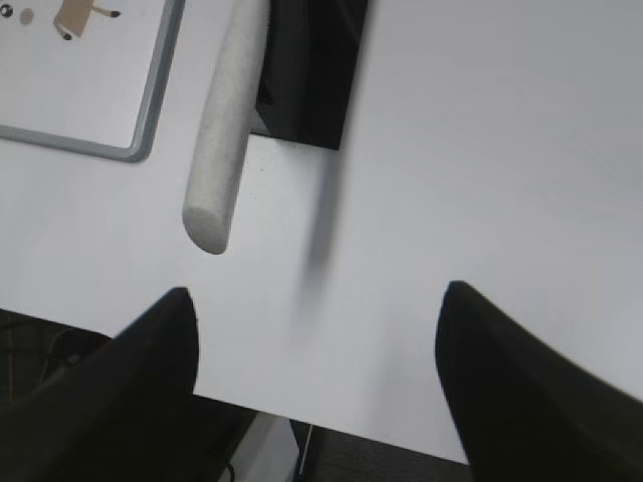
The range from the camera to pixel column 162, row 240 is 34.9 centimeters.
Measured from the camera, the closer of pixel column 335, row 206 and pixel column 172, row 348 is pixel column 172, row 348.
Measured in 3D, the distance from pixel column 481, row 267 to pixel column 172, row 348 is 26.8 centimeters.
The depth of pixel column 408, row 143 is 34.4 centimeters.
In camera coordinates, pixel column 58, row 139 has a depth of 35.7 centimeters.
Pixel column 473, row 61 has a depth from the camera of 34.7 centimeters.
